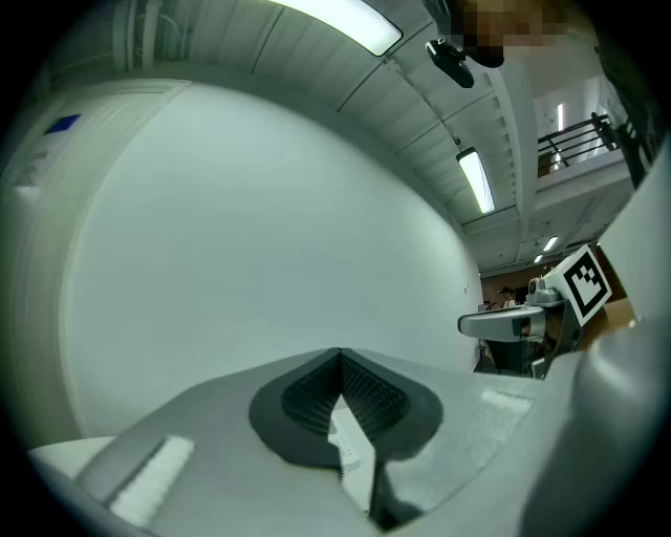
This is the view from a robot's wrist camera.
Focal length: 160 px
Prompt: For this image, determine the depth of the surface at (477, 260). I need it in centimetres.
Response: 333.8 centimetres, roughly.

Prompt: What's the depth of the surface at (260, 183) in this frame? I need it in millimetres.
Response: 479 millimetres, roughly.

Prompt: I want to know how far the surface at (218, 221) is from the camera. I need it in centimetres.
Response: The camera is 38.5 centimetres from the surface at (218, 221).

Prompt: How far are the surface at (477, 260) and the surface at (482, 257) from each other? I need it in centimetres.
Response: That's roughly 16.3 centimetres.

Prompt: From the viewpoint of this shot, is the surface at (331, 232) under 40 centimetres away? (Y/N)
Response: N.

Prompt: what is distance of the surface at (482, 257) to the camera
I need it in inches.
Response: Depth: 126.5 inches.

